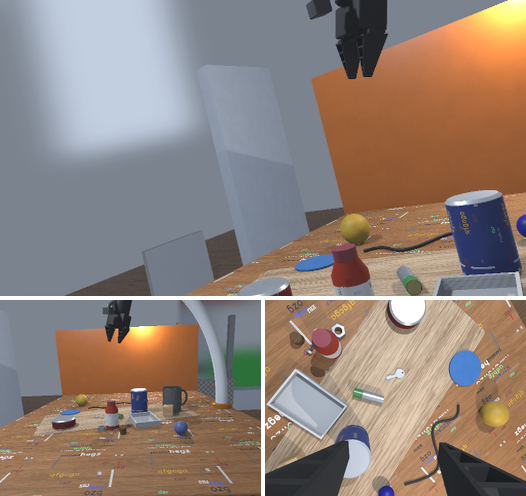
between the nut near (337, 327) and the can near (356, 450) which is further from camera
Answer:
nut
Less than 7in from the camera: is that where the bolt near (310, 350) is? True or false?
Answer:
False.
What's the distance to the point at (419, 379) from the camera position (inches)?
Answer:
17
